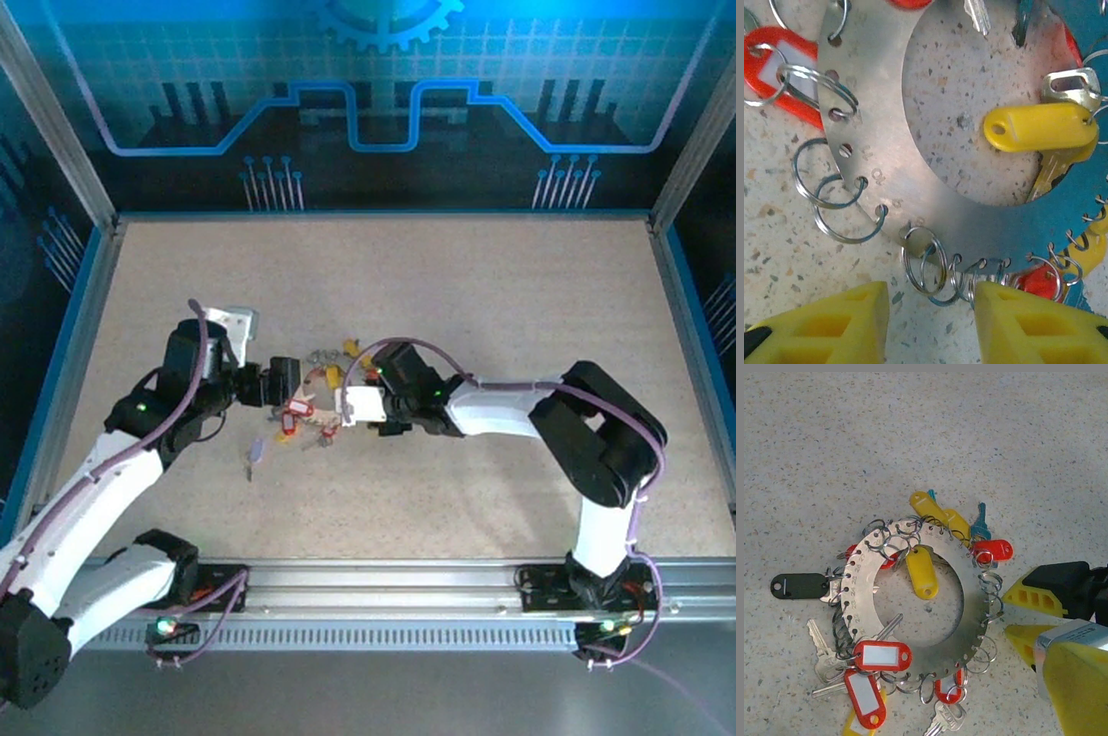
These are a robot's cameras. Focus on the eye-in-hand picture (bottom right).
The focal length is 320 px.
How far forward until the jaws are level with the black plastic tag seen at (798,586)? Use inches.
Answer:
Approximately 6.0 inches
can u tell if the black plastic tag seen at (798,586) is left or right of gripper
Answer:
Left
